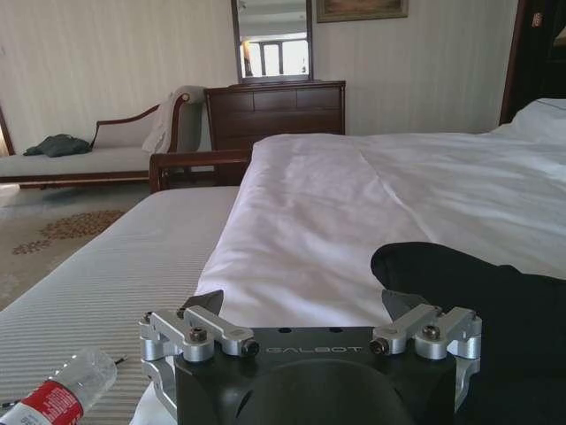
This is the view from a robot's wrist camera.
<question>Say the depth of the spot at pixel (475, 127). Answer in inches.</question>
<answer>132.9 in.</answer>
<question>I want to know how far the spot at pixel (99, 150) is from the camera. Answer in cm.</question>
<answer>320.6 cm.</answer>
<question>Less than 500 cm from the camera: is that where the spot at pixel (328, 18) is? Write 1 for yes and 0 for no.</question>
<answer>1</answer>
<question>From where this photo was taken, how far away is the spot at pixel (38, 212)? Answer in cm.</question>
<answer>273.4 cm.</answer>
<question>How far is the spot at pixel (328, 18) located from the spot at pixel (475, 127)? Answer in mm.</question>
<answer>1744 mm.</answer>
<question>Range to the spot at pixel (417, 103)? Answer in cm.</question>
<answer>331.1 cm.</answer>
